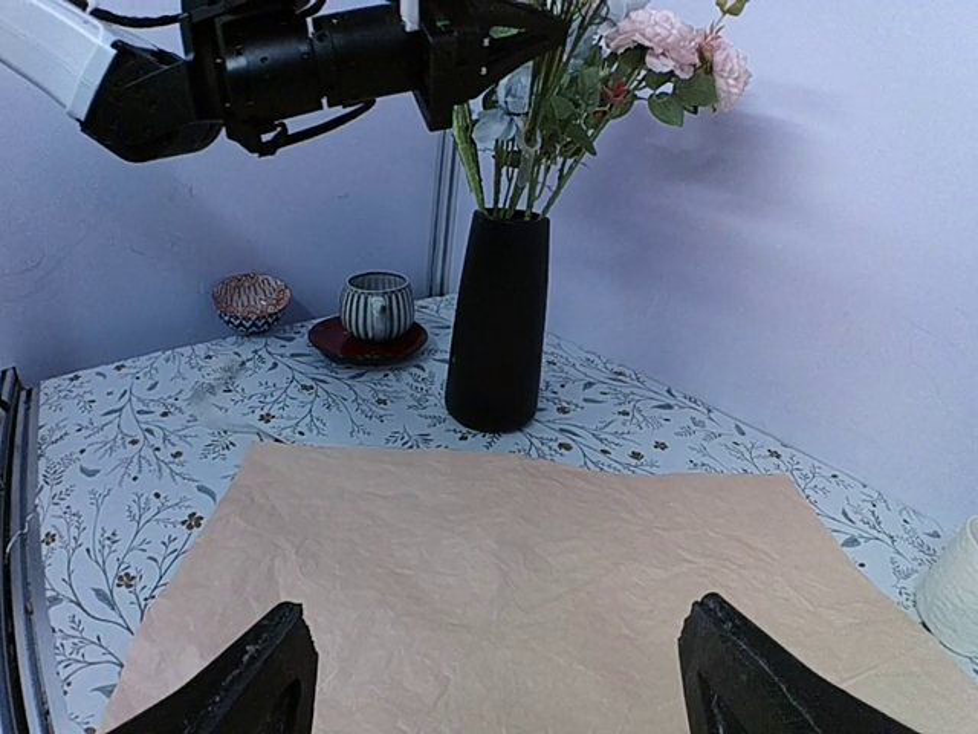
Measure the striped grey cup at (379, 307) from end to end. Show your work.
Actual size ≈ 9.3 cm
Endpoints: (341, 307), (413, 307)
Size in the image = 413 − 341 = 72 px
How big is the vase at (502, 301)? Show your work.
Actual size ≈ 21.0 cm
Endpoints: (487, 432), (512, 219)
Size in the image = √((512 − 487)² + (432 − 219)²) = 214 px
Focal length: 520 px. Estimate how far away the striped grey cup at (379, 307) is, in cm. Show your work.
Depth = focal length × actual size ÷ size in the image = 520 × 9.3 ÷ 72 = 67.2 cm
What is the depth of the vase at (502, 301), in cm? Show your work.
Depth = focal length × actual size ÷ size in the image = 520 × 21.0 ÷ 214 = 51.0 cm
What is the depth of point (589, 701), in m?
0.257
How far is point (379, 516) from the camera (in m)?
0.391
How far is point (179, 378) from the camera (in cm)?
54.4
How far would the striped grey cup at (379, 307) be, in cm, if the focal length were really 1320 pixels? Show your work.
Depth = focal length × actual size ÷ size in the image = 1320 × 9.3 ÷ 72 = 170.5 cm
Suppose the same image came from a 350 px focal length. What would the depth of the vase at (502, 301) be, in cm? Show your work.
Depth = focal length × actual size ÷ size in the image = 350 × 21.0 ÷ 214 = 34.3 cm
